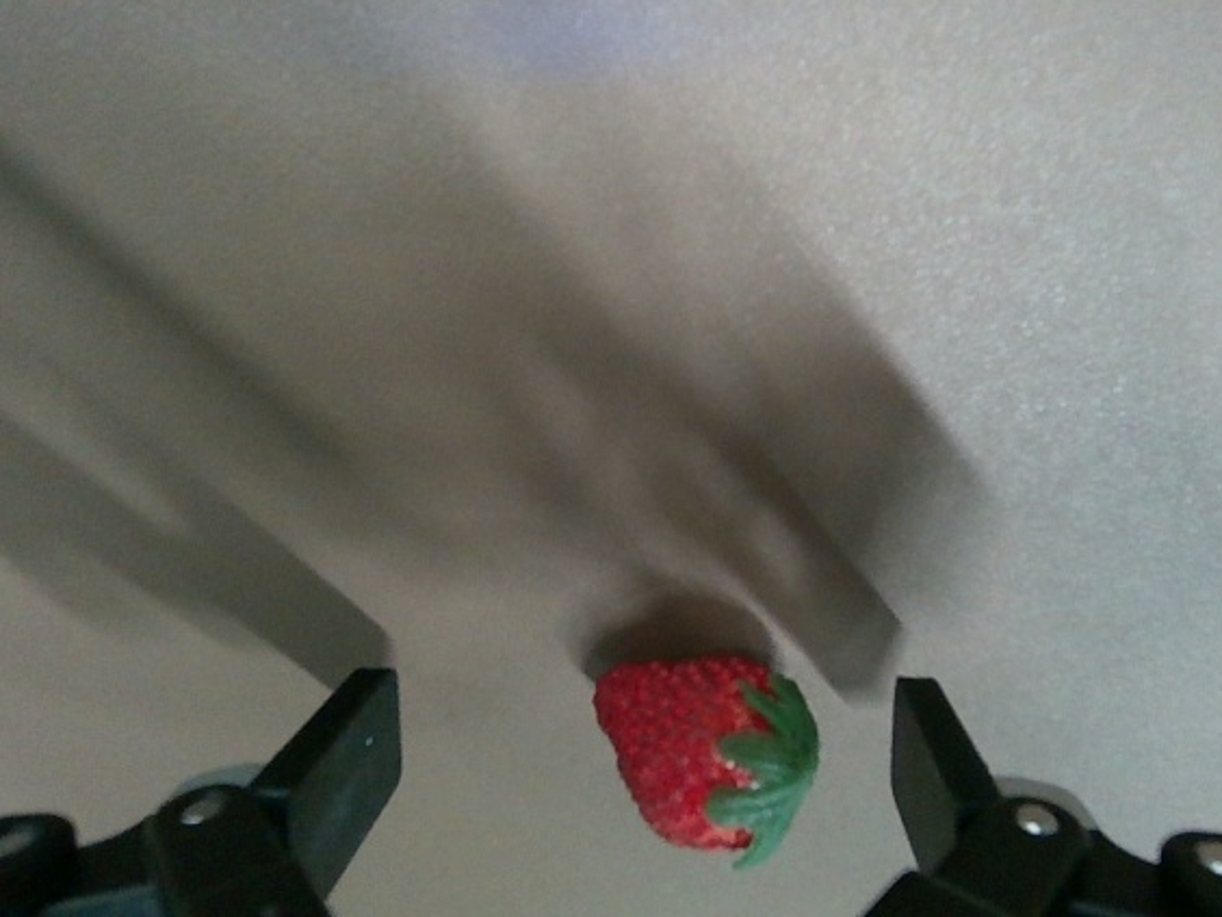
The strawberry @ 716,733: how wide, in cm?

3.3 centimetres

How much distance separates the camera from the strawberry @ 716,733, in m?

0.137 metres

